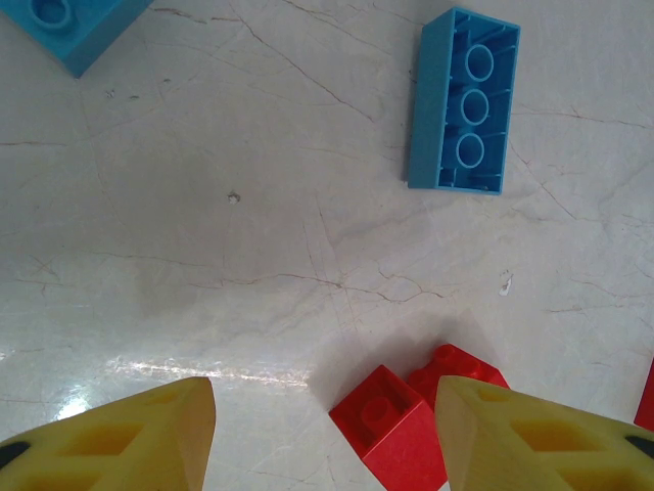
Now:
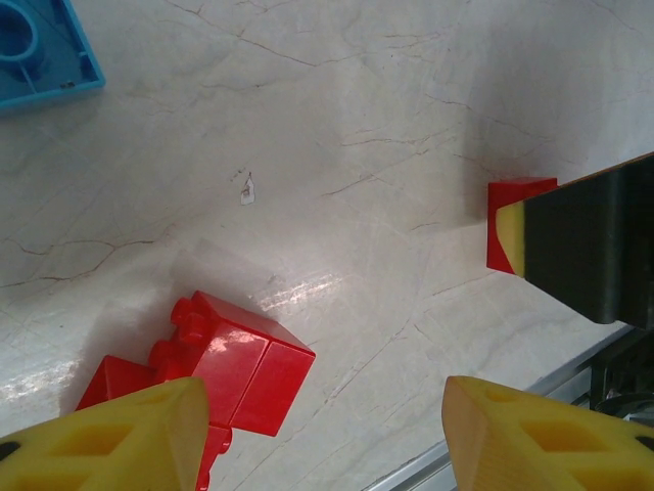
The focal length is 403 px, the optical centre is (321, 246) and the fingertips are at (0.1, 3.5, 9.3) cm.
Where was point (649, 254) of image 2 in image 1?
out of view
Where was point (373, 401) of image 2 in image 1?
out of view
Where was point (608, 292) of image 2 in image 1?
out of view
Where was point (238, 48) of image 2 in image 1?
[539, 192]
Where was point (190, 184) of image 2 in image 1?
[478, 267]
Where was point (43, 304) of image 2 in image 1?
[370, 311]
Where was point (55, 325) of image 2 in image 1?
[368, 329]
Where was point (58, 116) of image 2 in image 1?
[435, 197]
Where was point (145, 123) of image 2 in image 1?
[473, 218]
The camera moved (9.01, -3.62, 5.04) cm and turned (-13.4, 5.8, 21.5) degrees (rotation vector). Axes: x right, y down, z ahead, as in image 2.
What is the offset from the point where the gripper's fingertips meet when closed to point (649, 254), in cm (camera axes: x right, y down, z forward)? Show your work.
In image 1: out of view, so can't triangulate
Depth by eye ≈ 13.9 cm
Right of the camera ≈ 11.5 cm
Down from the camera ≈ 0.3 cm
Offset = (right, down, depth) - fingertips = (11.5, 0.3, 13.9) - (0.1, 3.5, 9.3) = (11.4, -3.2, 4.6) cm
If I closed now, would that point be between the fingertips? no
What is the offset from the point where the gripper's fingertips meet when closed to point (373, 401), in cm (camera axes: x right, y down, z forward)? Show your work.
In image 1: out of view, so can't triangulate
Depth by eye ≈ 20.0 cm
Right of the camera = (x - centre x) × depth / focal length = (373 - 321) × 20.0 / 403 = 2.6 cm
Down from the camera = (y - centre y) × depth / focal length = (401 - 246) × 20.0 / 403 = 7.7 cm
Offset = (right, down, depth) - fingertips = (2.6, 7.7, 20.0) - (0.1, 3.5, 9.3) = (2.5, 4.2, 10.7) cm
If I closed now, would that point be between the fingertips? no
